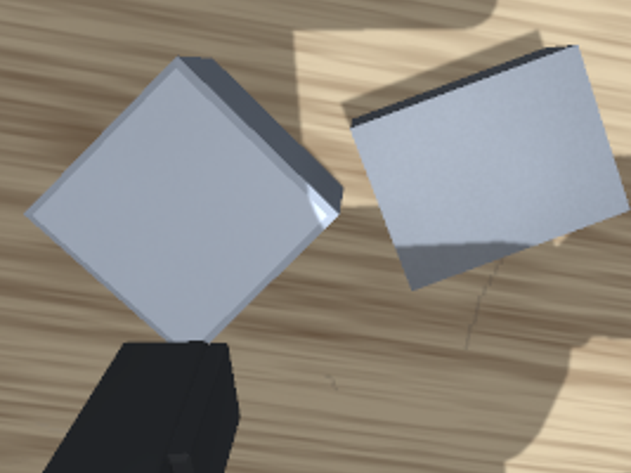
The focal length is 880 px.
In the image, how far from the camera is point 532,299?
0.169 metres

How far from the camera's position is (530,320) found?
0.556ft

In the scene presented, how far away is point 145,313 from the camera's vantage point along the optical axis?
139mm

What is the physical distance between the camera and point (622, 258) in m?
0.166

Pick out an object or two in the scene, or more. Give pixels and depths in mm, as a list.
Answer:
- block (490, 164): 138 mm
- cube (190, 202): 135 mm

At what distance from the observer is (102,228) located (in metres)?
0.137
